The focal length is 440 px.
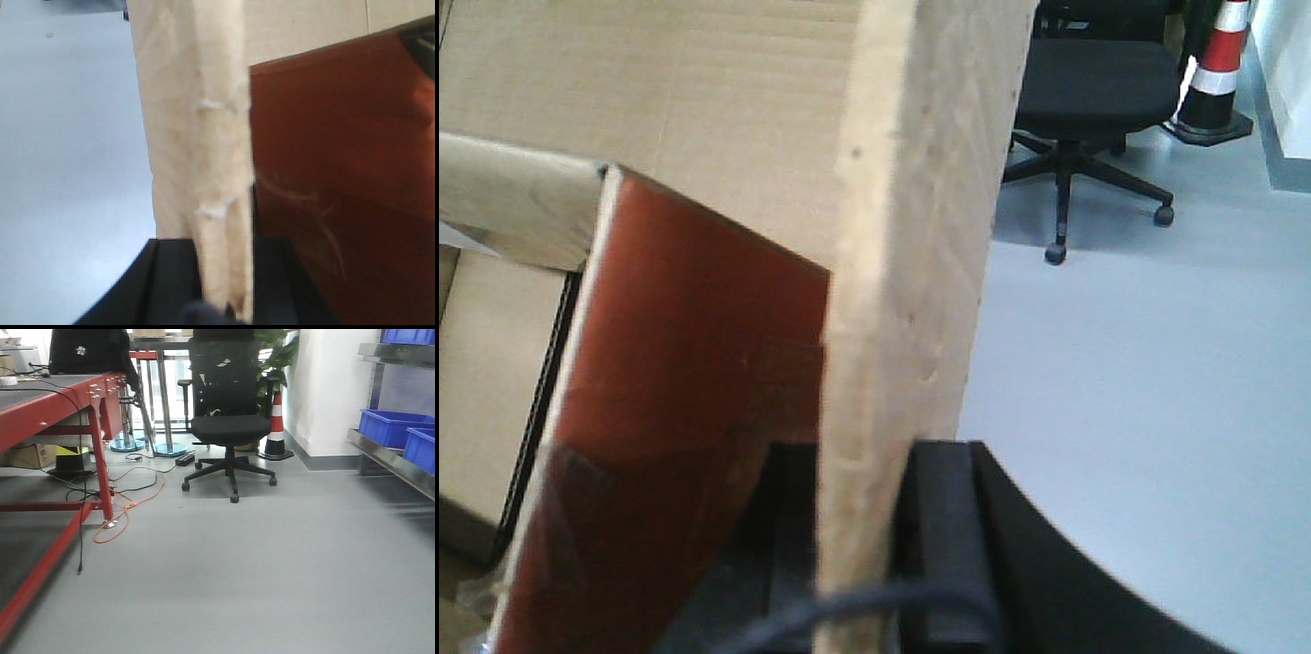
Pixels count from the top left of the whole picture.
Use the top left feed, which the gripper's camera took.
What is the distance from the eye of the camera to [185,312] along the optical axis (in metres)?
0.087

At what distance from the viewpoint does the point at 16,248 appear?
3.748 ft

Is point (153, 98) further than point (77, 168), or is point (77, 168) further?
point (77, 168)

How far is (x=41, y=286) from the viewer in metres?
1.163

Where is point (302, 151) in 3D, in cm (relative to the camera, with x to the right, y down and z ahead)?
(3.9, -0.5, 20.5)

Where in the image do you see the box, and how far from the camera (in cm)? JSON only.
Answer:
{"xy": [189, 126], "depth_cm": 9.7}

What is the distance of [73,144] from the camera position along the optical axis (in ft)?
3.794

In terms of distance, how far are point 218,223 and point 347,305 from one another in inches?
5.16

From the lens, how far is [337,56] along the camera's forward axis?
0.164m

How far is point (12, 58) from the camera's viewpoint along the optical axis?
3.684ft

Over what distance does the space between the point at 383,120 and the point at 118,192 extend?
1.130 meters

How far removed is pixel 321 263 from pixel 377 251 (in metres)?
0.053

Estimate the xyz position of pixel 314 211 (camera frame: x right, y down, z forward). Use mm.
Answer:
(44, 22, 205)

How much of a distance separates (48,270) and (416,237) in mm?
1170

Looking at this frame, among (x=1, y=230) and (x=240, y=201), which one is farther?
(x=1, y=230)

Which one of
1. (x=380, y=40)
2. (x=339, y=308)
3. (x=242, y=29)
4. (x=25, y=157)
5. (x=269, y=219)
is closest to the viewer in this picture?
(x=242, y=29)

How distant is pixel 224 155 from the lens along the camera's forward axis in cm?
8.9

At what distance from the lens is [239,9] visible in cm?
8.3
